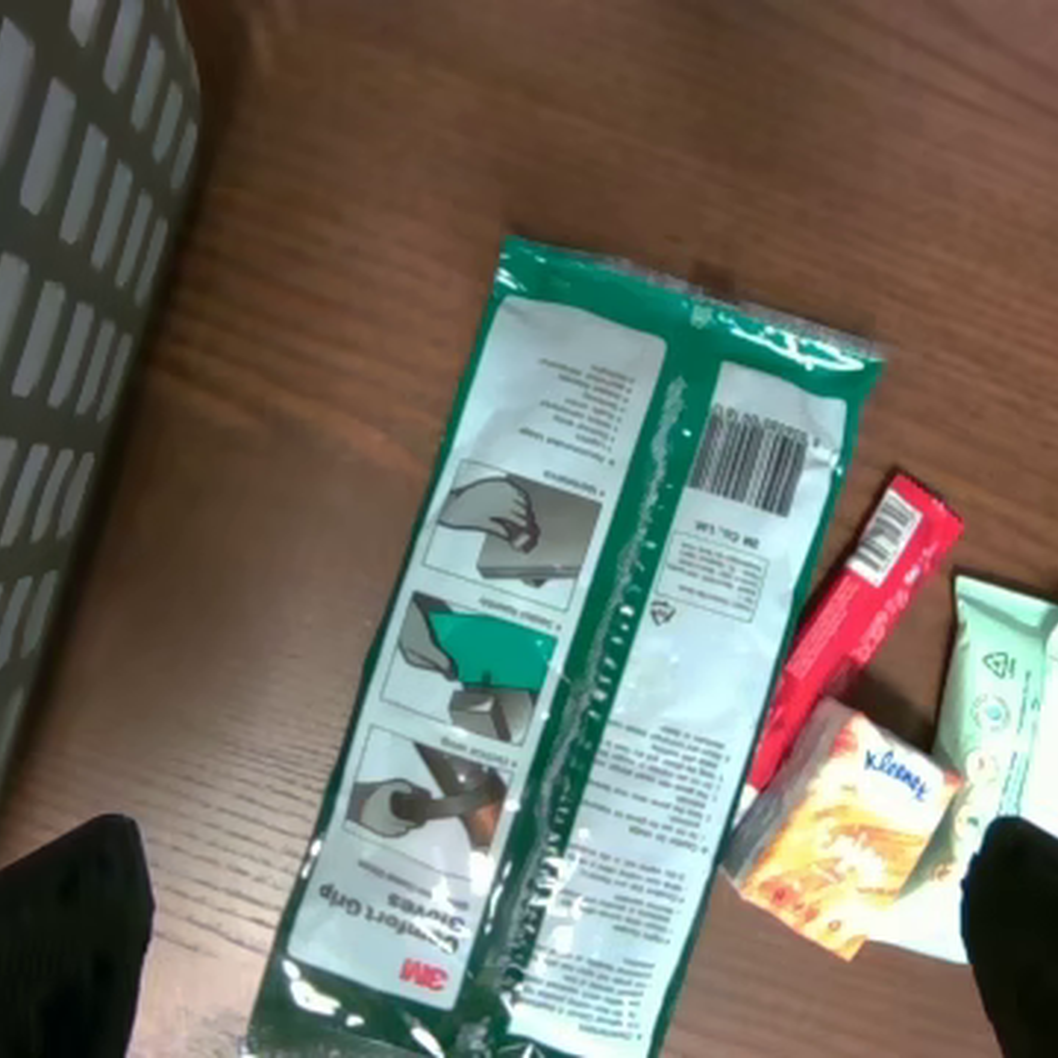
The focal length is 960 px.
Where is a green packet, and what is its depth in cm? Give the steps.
Pixel: (492, 921)
Endpoints: (378, 639), (747, 759)
Apparent span = sqrt((747 - 378)^2 + (759 - 639)^2) = 388 px
True span ≈ 13.1 cm
Distance from the camera = focal length * true span / apparent span = 960 * 13.1 / 388 = 32.4 cm
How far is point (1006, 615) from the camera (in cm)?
34.1
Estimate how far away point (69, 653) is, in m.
0.328
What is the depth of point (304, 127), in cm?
33.6
